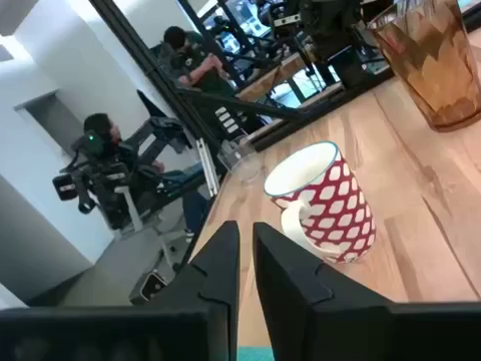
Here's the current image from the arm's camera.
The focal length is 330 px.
Query: If I exchange the positions of the tall amber translucent tumbler and the mug, which way does the mug travel in this photo, left or right?
Result: right
Query: If this photo were mirrored horizontally, would the tall amber translucent tumbler appear to the right or left of the mug?
Result: left
